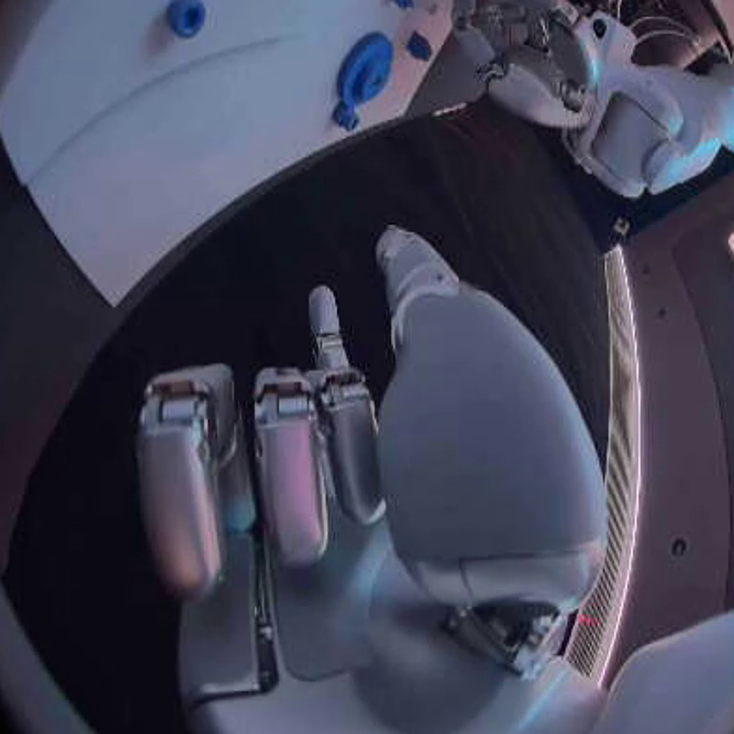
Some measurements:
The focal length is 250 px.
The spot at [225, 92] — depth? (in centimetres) About 9.8 cm
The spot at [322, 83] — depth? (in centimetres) About 15.1 cm
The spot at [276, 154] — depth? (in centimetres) About 18.2 cm
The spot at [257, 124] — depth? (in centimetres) About 13.9 cm
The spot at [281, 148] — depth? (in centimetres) About 18.1 cm
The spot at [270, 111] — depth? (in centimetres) About 13.8 cm
